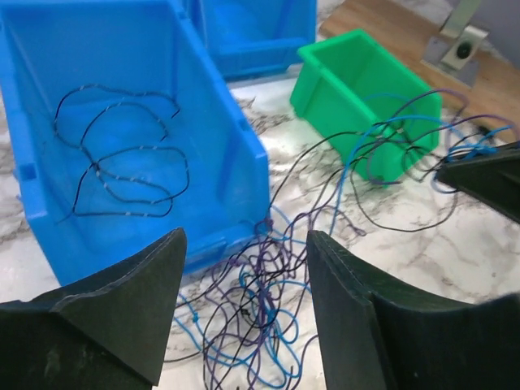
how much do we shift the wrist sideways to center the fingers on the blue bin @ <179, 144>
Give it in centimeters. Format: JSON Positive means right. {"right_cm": -8.3}
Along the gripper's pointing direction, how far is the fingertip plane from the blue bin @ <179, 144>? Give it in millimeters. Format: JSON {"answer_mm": 187}
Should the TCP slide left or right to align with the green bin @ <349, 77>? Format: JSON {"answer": "right"}
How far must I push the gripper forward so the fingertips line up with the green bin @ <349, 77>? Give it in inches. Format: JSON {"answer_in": 13.4}
